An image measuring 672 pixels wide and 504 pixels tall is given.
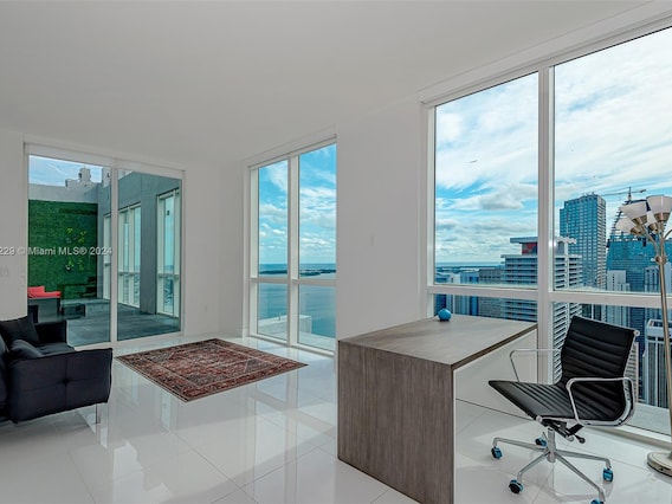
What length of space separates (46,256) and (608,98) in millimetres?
6646

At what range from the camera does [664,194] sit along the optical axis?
264 centimetres

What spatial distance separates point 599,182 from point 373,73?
7.07 ft

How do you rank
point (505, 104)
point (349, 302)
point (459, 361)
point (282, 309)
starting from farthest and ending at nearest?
point (282, 309), point (349, 302), point (505, 104), point (459, 361)

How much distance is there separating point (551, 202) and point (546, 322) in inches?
39.8

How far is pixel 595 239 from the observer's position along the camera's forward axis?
2.92 metres

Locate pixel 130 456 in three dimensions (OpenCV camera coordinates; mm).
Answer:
(-1421, 1414, 2571)

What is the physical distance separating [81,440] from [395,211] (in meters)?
3.44

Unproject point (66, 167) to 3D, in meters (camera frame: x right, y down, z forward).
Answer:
(-3.89, -1.22, 5.38)

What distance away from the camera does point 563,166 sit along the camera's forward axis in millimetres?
3071

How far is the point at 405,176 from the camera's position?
13.2 feet

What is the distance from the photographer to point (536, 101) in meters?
3.20

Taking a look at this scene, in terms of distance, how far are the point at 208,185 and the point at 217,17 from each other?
4402 millimetres

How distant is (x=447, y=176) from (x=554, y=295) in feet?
5.02

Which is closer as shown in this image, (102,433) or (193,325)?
(102,433)

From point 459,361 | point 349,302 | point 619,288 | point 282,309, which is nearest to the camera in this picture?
point 459,361

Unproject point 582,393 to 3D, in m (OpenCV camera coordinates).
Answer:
(1.59, 0.91, 2.37)

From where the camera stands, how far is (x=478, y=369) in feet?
11.1

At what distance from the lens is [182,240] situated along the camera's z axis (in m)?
6.49

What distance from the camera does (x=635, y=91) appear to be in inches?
108

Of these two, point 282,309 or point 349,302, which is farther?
point 282,309

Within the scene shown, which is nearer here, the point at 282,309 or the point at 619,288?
the point at 619,288

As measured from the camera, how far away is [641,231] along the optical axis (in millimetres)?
2495
